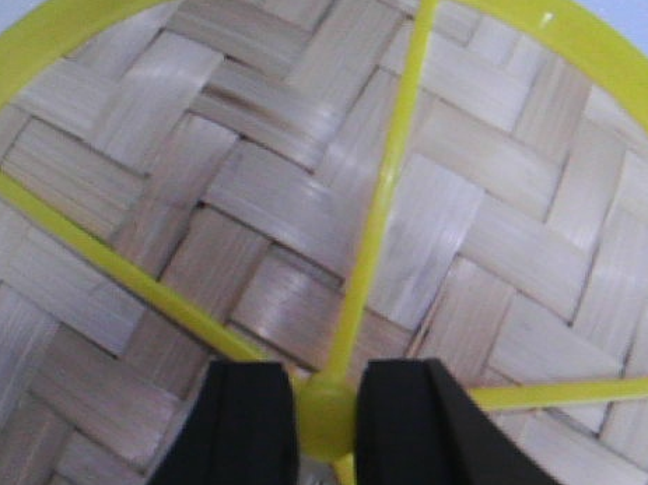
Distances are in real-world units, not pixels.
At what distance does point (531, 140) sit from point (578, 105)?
17 millimetres

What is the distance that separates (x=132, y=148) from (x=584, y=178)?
98 mm

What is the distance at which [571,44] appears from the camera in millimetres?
160

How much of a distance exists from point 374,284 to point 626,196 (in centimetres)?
6.2

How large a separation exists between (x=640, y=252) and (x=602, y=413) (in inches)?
1.42

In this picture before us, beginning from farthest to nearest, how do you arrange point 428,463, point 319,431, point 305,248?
point 305,248 → point 319,431 → point 428,463

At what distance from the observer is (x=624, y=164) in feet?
0.514

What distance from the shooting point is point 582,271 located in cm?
14.6

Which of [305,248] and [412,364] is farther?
[305,248]

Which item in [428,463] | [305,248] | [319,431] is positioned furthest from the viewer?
[305,248]

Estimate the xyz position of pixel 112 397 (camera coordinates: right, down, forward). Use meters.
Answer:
(-0.040, 0.029, 0.130)

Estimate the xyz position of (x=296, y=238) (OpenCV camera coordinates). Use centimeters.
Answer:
(-0.6, -0.1, 13.9)

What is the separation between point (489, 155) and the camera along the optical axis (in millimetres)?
150

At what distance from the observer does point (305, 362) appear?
132mm

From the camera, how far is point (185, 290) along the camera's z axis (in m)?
0.135

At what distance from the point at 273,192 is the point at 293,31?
3.8 centimetres

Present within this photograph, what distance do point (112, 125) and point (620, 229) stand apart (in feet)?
0.364

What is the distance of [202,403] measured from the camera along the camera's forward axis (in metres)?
0.100

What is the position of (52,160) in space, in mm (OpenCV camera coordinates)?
(-56, -17, 143)

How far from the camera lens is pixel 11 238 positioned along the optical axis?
0.139 meters

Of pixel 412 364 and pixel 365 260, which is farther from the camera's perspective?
pixel 365 260

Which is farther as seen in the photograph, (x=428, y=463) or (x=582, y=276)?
(x=582, y=276)

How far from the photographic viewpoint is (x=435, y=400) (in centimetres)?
10.1
